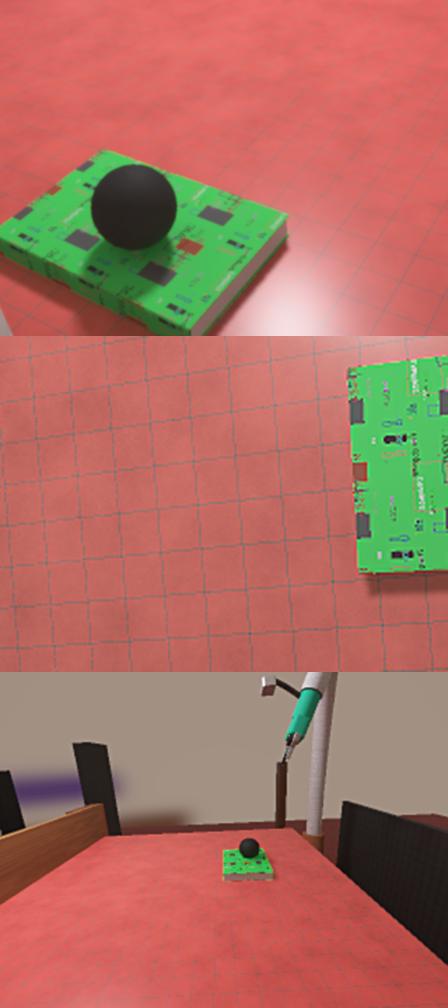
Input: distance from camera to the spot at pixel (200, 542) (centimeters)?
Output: 52.6 cm
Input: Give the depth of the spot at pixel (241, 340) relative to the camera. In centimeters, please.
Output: 52.5 cm
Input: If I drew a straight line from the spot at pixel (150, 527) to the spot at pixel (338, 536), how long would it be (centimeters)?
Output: 14.8 cm
